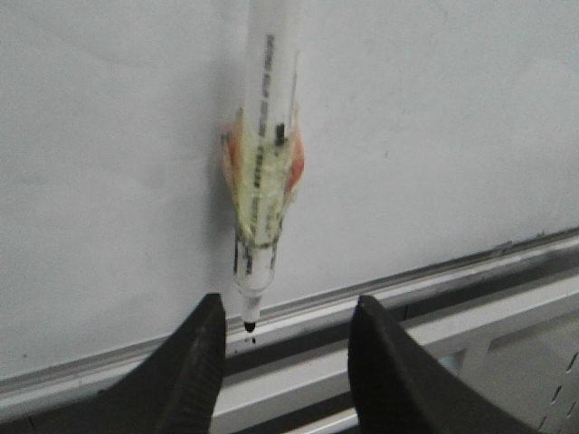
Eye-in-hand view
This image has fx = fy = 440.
How should I move — left/right, up/down — so the gripper aims at the bare whiteboard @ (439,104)? Give it in mm. Reply in plain English.
64 millimetres to the right and 43 millimetres up in the gripper's own frame.
How far should the end effector advance along its axis to be level with the bare whiteboard? Give it in mm. Tell me briefly.
91 millimetres forward.
